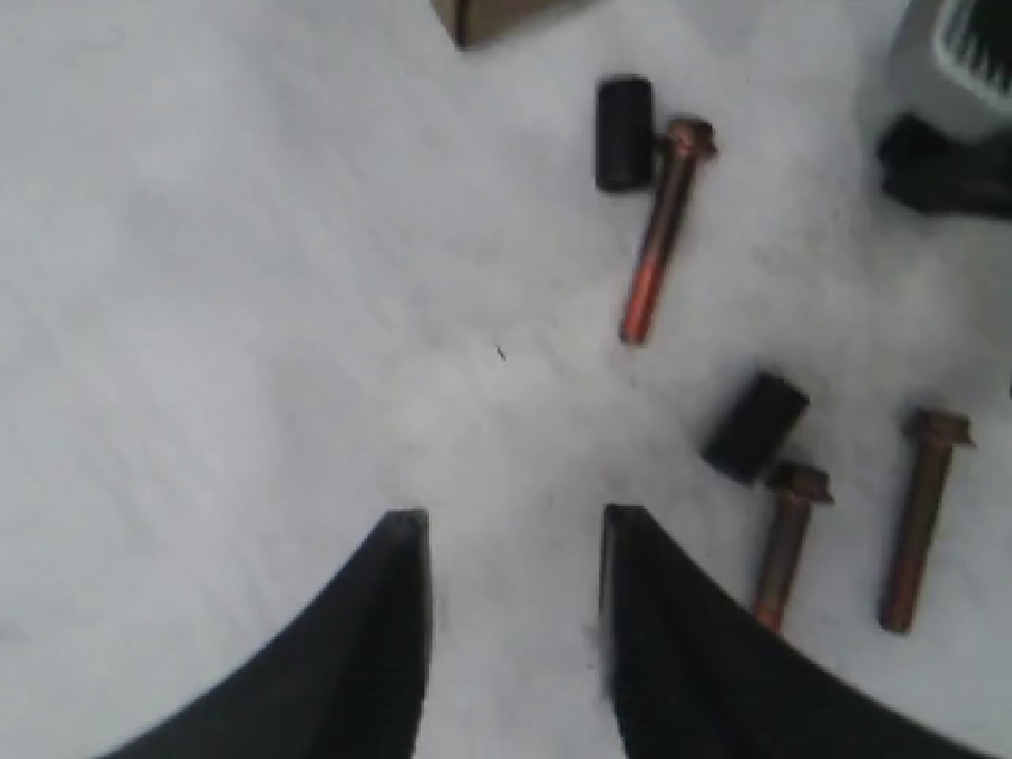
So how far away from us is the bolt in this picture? 10.6 inches
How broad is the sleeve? 0.8 inches
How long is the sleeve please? 1.5 inches
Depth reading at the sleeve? 10.6 inches
